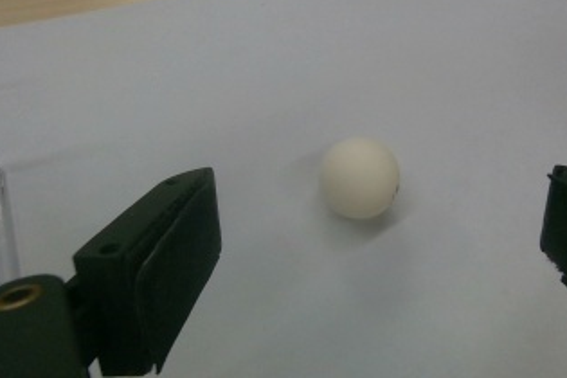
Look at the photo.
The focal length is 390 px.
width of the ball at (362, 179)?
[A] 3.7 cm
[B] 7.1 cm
A

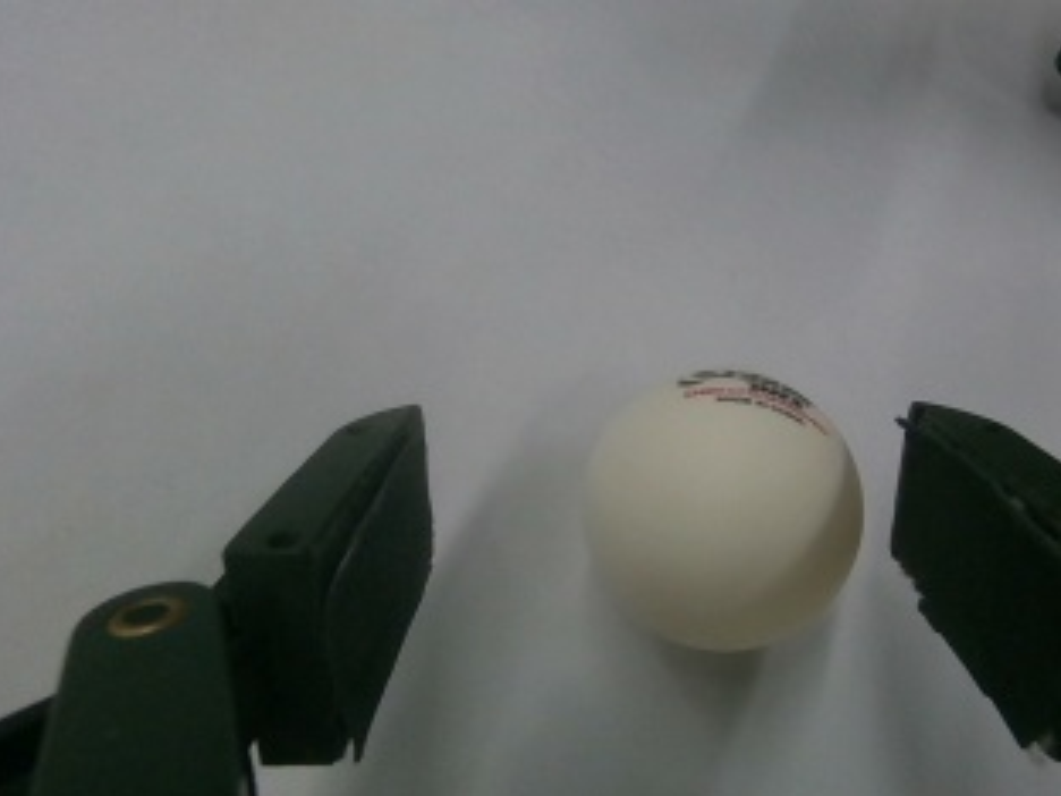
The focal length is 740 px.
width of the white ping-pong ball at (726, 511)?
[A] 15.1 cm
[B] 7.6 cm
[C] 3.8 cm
C

